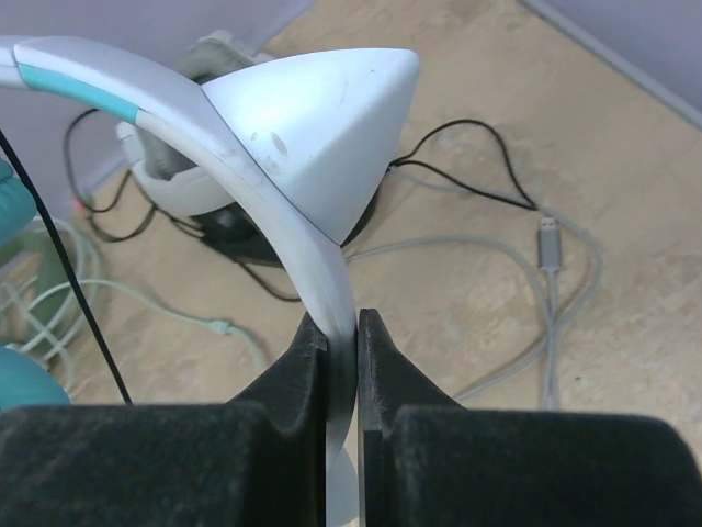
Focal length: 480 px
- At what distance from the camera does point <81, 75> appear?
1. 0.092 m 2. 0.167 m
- 1
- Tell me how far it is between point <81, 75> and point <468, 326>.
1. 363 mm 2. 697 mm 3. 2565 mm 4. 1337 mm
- 1
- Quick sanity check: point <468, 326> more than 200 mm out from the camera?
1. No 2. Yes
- 2
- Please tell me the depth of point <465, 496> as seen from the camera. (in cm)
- 3.0 cm.
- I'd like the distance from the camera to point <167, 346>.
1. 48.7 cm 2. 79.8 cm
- 1
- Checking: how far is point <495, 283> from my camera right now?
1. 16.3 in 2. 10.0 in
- 1
